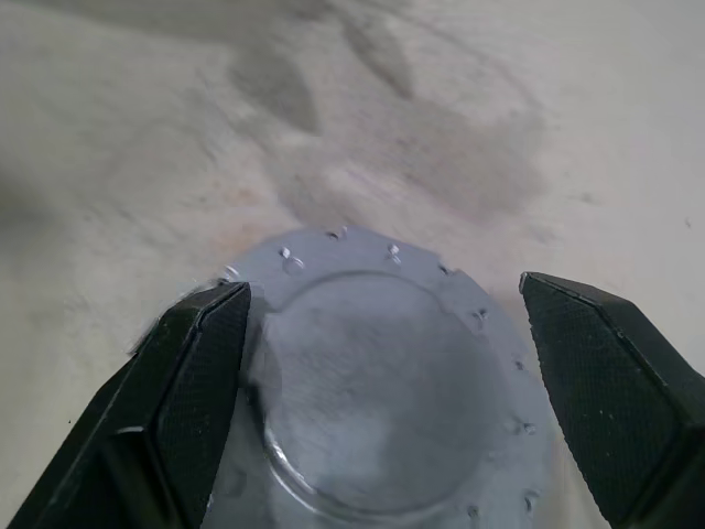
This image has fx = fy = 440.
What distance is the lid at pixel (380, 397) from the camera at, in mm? 90 millimetres.
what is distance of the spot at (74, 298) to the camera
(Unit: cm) Around 12.1 centimetres.
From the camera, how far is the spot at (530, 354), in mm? Around 103 millimetres.
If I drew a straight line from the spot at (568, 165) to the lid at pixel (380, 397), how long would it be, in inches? Around 6.6 inches, point to point.
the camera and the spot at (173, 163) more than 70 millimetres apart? yes
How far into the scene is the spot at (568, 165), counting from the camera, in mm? Roughly 203 millimetres.
